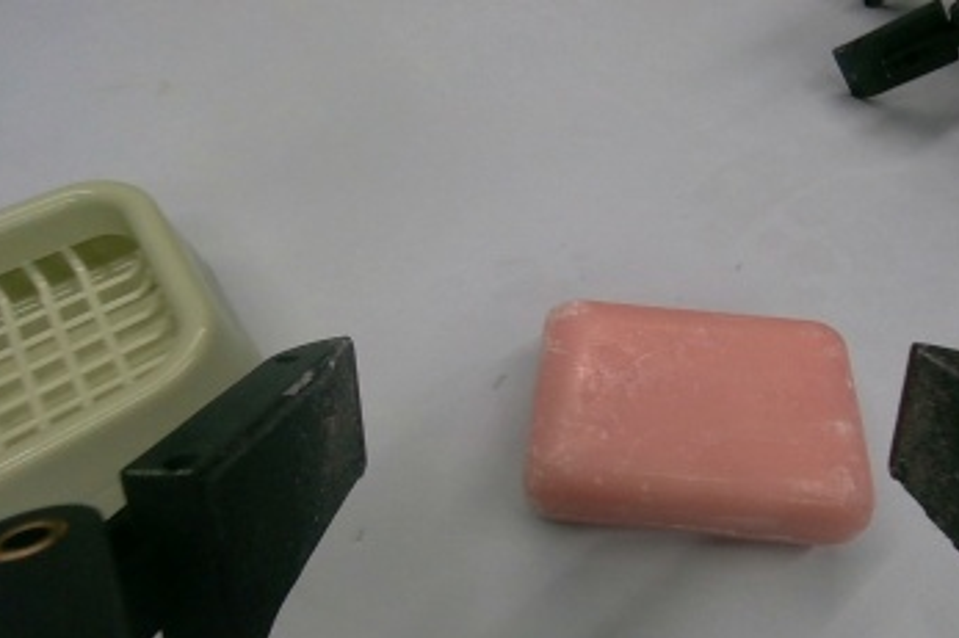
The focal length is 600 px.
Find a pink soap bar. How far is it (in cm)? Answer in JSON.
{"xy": [697, 435], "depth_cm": 13.2}
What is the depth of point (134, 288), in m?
0.17
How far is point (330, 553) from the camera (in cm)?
14.3
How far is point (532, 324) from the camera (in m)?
0.18
